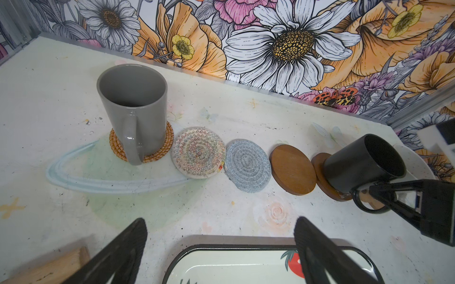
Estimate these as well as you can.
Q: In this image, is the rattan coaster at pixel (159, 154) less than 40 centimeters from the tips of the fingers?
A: Yes
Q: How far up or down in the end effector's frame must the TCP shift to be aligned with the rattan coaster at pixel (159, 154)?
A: 6.7 centimeters down
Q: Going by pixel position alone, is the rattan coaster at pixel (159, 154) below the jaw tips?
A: No
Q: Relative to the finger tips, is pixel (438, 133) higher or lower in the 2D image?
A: Higher
